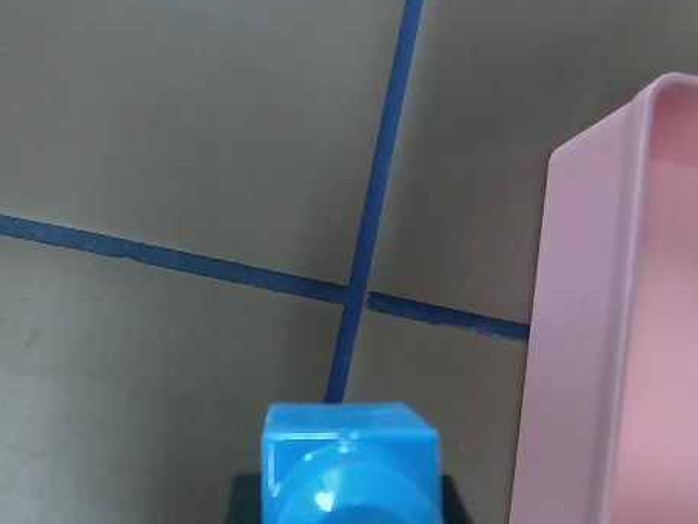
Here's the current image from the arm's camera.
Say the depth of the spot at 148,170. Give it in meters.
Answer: 0.366 m
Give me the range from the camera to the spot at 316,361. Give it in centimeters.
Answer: 37.9 cm
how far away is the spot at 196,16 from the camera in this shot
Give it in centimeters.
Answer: 37.4 cm
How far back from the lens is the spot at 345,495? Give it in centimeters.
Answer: 12.1 cm
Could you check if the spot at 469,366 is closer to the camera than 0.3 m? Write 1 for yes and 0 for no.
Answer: 0
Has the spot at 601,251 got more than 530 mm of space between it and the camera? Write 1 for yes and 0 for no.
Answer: 0
